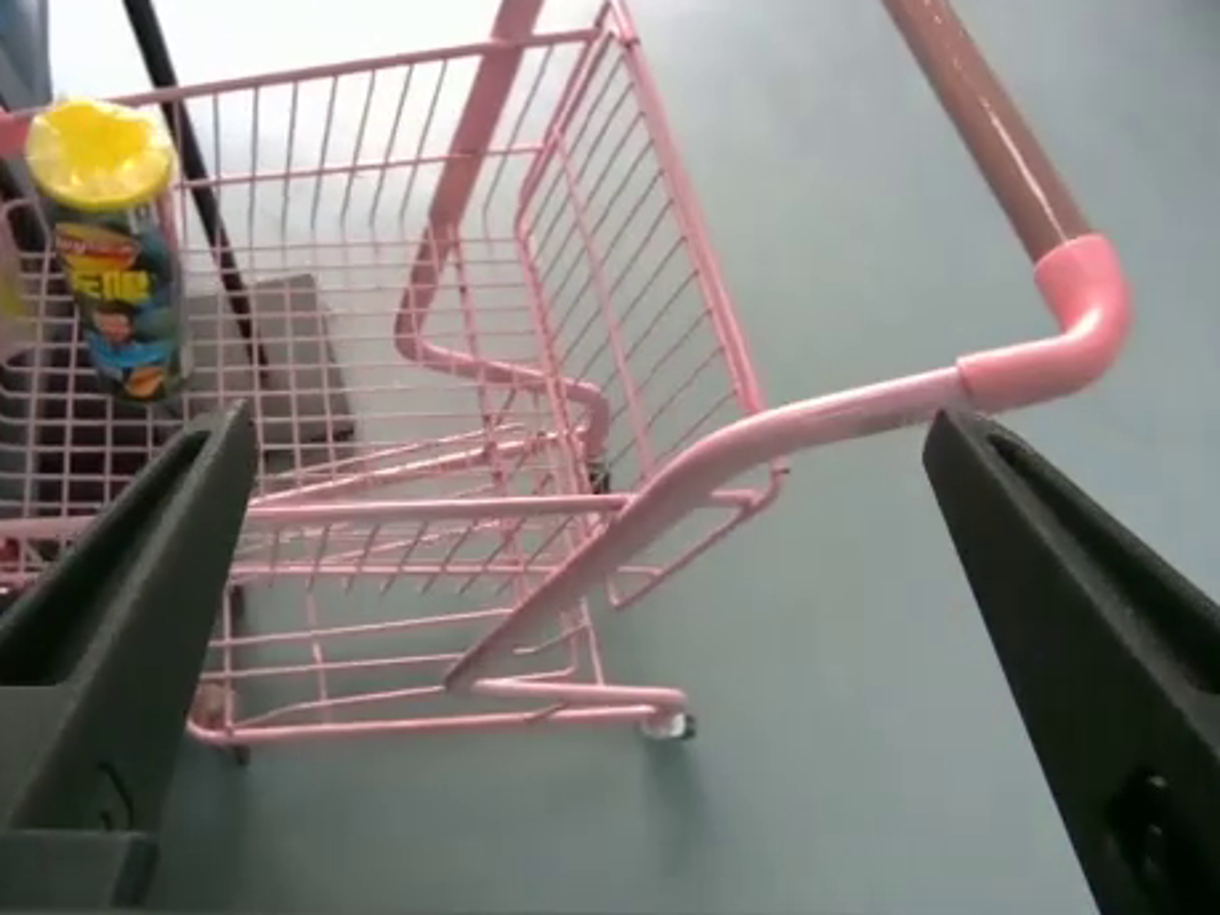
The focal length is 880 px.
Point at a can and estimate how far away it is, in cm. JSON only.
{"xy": [102, 152], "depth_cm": 44.9}
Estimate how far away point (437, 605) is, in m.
1.187
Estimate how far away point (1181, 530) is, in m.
1.423
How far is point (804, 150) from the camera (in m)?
1.656
